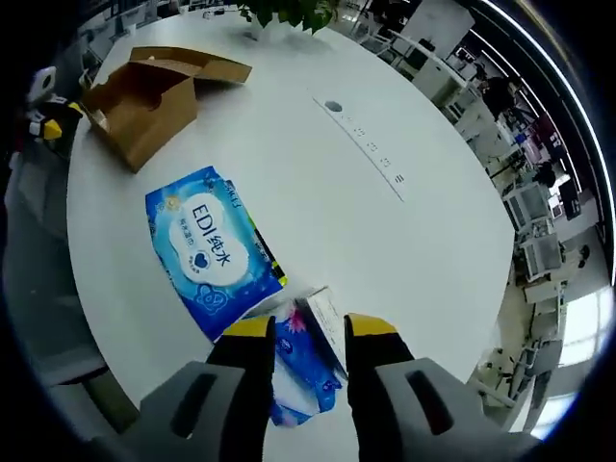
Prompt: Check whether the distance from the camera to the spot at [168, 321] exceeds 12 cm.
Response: yes

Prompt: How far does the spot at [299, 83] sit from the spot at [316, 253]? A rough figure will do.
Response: 40 cm

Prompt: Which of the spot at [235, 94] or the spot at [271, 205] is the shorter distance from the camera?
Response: the spot at [271, 205]

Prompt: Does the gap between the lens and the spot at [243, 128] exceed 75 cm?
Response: no

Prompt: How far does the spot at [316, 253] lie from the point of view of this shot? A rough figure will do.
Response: 27 cm

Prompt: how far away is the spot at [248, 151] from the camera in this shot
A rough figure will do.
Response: 29 cm

